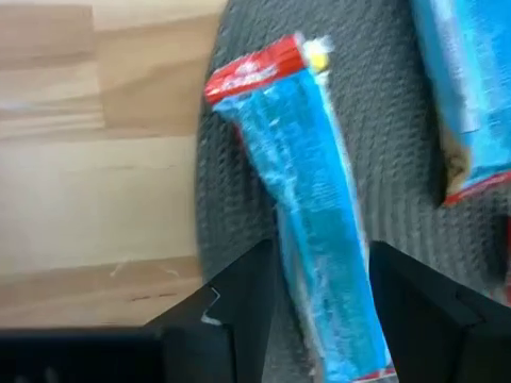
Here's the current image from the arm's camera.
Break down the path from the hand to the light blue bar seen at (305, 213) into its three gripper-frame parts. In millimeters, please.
Left by 6 mm, up by 12 mm, forward by 4 mm
